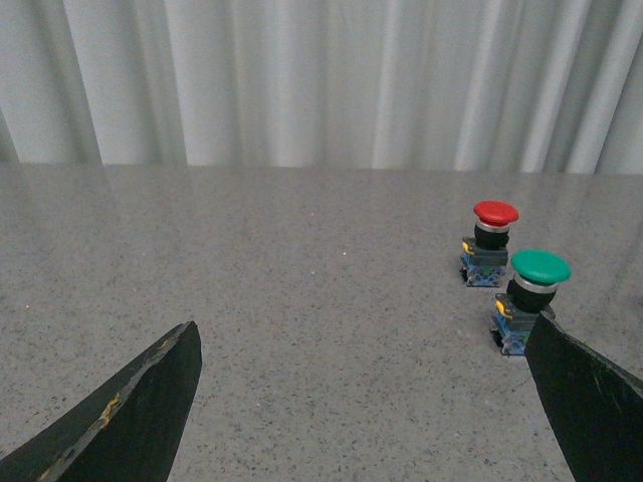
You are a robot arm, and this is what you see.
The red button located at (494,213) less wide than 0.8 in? no
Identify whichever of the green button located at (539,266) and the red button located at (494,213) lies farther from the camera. the red button
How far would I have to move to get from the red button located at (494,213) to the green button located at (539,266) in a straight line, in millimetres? approx. 84 mm
